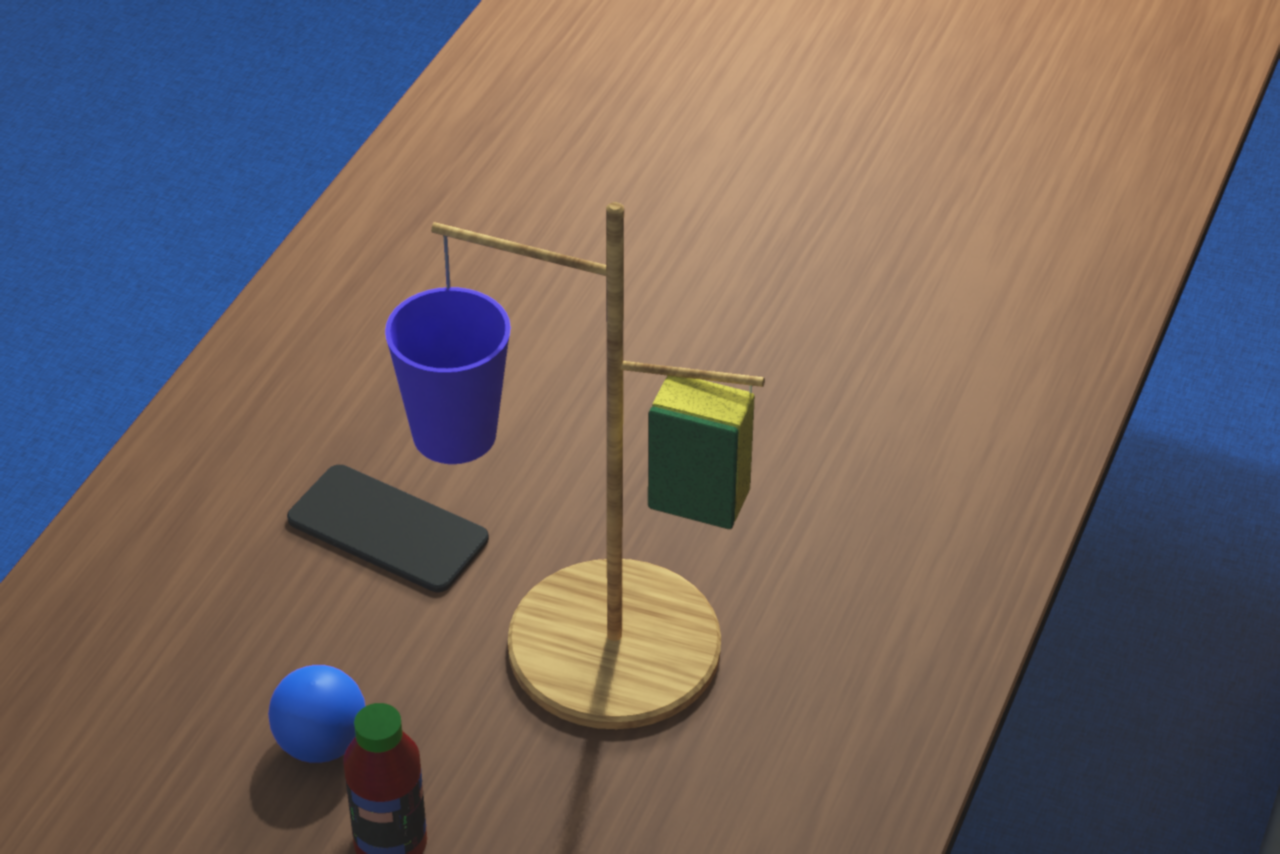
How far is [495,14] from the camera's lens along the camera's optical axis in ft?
7.65

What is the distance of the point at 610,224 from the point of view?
149.0 cm

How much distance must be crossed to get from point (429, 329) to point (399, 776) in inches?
11.37

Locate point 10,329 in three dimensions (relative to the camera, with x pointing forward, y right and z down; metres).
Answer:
(3.400, -0.872, -0.135)

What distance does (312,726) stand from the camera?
1.66 m

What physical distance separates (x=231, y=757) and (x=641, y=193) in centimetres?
68.0

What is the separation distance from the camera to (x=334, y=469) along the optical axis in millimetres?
1892

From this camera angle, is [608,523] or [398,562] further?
[398,562]

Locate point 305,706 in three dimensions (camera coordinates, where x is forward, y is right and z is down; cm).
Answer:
(165.8, -22.6, 18.9)

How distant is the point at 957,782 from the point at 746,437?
1.022 ft

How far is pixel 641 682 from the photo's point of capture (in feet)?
5.70

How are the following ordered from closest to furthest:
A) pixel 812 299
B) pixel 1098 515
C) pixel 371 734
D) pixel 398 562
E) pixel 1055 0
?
pixel 371 734, pixel 398 562, pixel 812 299, pixel 1055 0, pixel 1098 515

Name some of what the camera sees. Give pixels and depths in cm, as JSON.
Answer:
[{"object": "ball", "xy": [315, 713], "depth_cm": 165.7}, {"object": "cup", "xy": [452, 396], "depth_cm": 154.5}]

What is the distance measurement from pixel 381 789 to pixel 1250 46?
119.4cm

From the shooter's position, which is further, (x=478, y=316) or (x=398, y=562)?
(x=398, y=562)

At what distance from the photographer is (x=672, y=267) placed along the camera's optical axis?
2.08m

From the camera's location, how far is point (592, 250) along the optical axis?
209.0 cm

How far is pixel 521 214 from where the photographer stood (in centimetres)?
212.3
